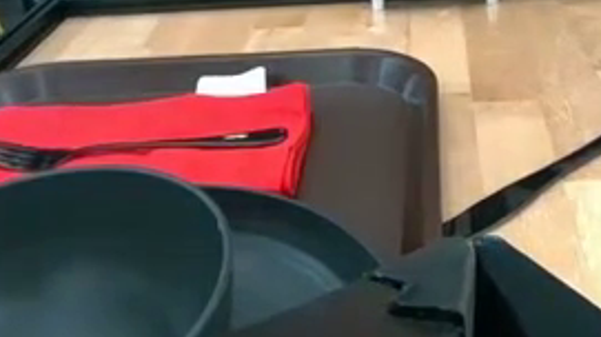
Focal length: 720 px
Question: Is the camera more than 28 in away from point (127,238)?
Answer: Nope

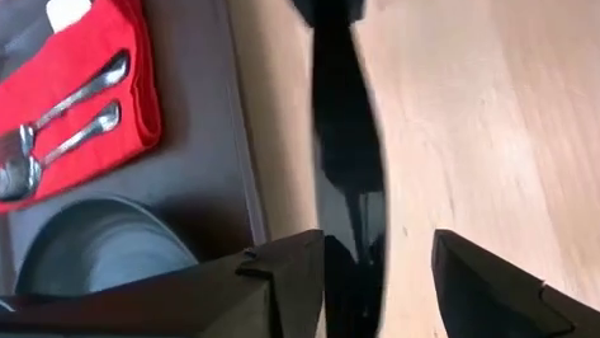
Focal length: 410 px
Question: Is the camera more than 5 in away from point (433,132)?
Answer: Yep

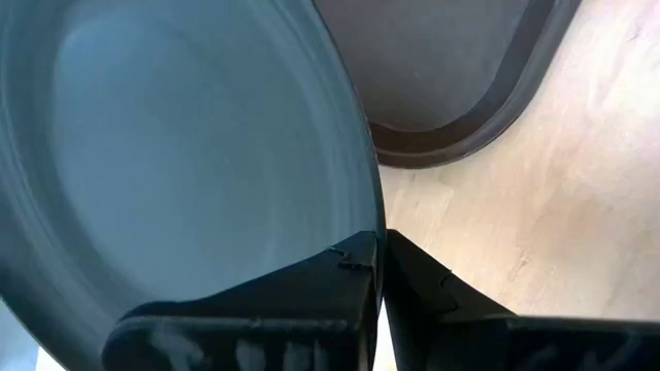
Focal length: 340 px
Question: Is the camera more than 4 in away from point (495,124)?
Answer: Yep

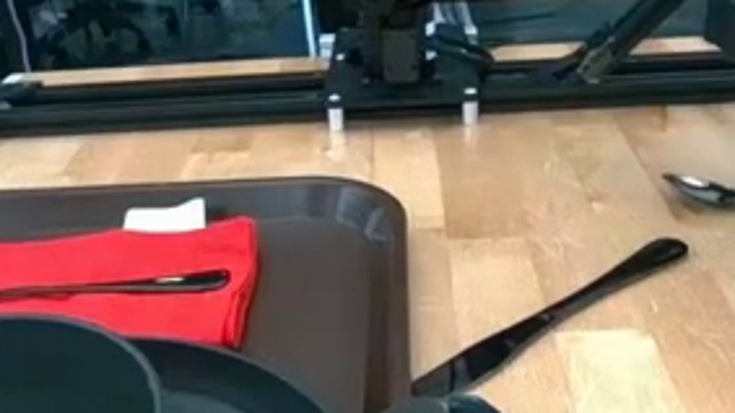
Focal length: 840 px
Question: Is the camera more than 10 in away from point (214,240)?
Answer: Yep

